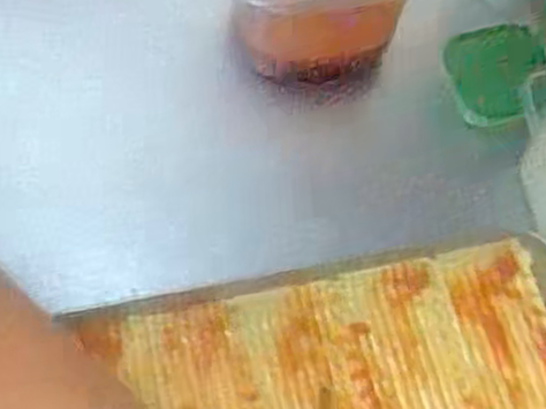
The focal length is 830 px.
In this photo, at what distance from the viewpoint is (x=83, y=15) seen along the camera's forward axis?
0.754m

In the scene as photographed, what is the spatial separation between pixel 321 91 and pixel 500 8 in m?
0.165

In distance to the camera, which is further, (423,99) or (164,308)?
(423,99)

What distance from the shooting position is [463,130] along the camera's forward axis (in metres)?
0.714

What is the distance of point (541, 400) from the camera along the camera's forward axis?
0.610 metres

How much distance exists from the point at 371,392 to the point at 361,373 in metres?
0.014

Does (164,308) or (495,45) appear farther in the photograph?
(495,45)

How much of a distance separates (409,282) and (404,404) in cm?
8.8

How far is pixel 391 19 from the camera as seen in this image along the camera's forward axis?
642 mm

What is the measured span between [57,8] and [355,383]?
0.430 m

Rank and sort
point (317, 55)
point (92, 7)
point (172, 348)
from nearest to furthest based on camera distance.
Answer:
point (172, 348) < point (317, 55) < point (92, 7)

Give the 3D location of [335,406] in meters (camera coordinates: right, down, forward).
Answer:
(0.043, 0.140, 0.593)

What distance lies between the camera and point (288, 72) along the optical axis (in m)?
0.688

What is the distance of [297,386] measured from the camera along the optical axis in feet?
1.957

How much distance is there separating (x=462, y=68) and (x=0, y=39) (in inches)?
16.55

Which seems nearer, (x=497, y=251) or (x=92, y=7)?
(x=497, y=251)

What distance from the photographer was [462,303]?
2.067 ft

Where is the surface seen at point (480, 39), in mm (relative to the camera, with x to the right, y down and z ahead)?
(171, -136, 695)

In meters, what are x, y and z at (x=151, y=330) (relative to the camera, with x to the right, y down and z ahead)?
(-0.087, 0.090, 0.593)

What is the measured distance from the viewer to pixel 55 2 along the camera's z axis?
29.49 inches

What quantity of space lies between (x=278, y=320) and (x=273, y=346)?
0.061 feet

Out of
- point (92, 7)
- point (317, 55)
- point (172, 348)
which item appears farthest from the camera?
point (92, 7)

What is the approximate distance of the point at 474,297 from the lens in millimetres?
632
